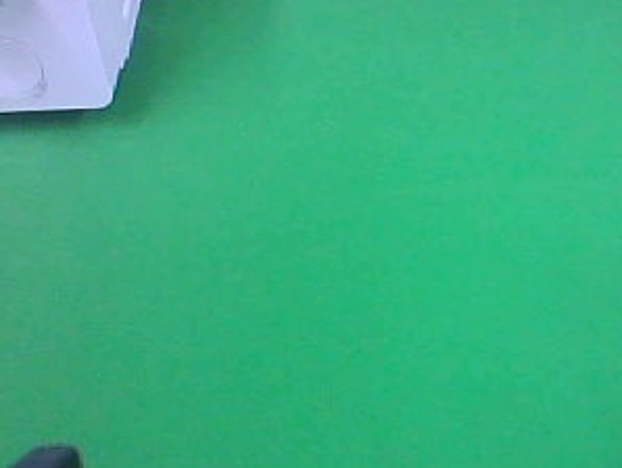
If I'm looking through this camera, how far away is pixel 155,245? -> 489mm.
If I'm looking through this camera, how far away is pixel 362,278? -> 469mm.
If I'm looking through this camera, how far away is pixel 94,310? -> 466mm.
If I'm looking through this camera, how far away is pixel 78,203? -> 510mm.
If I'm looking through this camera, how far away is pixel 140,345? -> 452mm.
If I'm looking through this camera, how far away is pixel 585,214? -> 488mm.
